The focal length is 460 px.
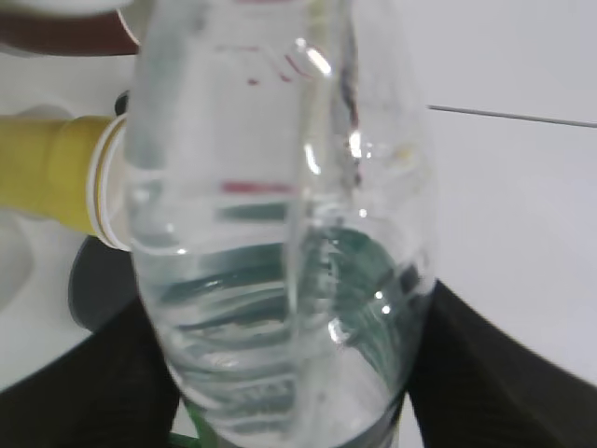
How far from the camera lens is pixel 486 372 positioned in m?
0.073

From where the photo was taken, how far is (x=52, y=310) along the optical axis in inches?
11.56

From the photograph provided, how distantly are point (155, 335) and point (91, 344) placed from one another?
1.3cm

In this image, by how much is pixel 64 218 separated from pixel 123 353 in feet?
0.557

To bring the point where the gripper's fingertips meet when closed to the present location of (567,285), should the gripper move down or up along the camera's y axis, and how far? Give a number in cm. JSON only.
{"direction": "down", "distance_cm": 5.9}

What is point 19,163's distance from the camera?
0.229 meters

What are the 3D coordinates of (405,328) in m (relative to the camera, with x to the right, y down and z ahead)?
(0.025, 0.029, 0.110)

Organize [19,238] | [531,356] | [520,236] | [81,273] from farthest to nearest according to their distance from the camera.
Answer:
[520,236], [81,273], [19,238], [531,356]

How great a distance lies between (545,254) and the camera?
1.616 ft

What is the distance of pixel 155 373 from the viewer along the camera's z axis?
0.094 metres

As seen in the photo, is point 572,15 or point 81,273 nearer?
point 81,273

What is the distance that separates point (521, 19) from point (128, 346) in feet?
1.495

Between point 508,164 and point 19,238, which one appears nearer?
point 19,238

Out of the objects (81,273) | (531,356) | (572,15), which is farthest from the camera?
(572,15)

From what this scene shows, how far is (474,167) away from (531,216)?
0.267 feet

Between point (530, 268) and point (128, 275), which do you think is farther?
point (530, 268)

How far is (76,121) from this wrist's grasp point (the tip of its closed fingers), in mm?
193

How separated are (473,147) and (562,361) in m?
0.280

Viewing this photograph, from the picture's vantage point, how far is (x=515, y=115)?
455 mm

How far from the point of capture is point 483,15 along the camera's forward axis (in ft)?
1.386

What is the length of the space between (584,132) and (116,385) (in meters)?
0.496

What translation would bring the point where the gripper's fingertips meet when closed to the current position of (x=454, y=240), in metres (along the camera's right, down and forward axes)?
(0.165, 0.010, 0.367)

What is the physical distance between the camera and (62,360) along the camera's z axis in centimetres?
7.8

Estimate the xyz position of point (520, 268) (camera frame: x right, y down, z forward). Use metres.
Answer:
(0.237, 0.066, 0.498)

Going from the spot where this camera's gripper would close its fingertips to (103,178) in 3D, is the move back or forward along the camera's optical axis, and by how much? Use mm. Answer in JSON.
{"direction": "forward", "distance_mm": 106}

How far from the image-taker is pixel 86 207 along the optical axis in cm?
22.2

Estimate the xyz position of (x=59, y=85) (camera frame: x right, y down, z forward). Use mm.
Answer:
(-139, -70, 266)
